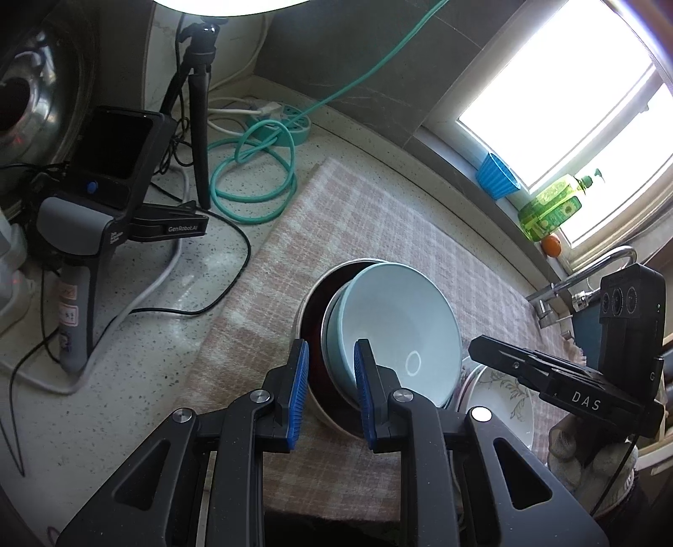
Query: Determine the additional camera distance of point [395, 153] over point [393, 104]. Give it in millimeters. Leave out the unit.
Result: 72
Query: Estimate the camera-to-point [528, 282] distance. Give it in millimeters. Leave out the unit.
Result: 595
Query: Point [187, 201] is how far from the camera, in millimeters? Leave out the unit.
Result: 258
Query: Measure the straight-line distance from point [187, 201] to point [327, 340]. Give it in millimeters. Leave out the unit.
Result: 238
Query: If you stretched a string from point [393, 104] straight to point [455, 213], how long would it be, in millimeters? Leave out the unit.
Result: 278
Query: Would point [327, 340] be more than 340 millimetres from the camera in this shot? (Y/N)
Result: N
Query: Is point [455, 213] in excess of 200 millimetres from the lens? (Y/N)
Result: Y
